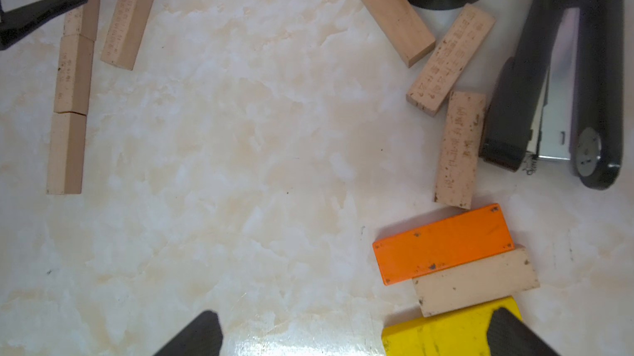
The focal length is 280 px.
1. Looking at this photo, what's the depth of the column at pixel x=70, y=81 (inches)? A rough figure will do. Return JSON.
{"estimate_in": 11}
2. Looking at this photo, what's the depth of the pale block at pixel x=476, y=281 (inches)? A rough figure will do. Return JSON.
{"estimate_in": 7}
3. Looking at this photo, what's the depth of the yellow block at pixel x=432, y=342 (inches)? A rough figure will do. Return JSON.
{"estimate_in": 7}
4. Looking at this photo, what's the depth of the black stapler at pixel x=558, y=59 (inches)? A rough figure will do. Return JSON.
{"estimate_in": 7}
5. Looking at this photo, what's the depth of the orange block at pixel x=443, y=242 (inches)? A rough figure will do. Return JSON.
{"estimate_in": 7}
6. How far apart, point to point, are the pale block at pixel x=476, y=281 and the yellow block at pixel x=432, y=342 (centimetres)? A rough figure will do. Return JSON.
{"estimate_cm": 5}
